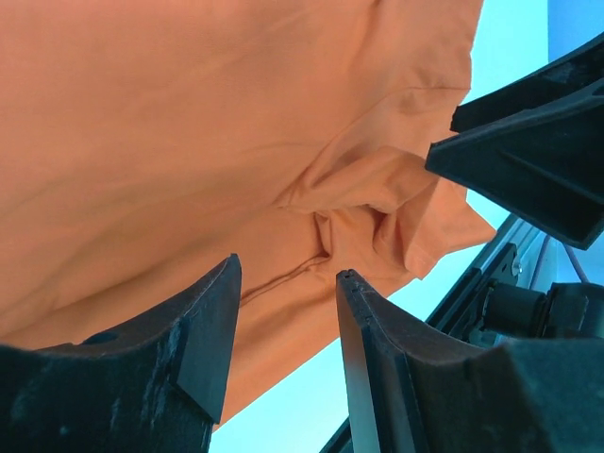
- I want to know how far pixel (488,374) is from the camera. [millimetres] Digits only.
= 33
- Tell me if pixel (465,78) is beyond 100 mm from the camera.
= yep
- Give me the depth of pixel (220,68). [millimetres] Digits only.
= 181
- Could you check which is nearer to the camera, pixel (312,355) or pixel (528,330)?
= pixel (312,355)
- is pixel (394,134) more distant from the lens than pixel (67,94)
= yep
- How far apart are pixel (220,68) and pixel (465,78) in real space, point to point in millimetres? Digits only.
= 207
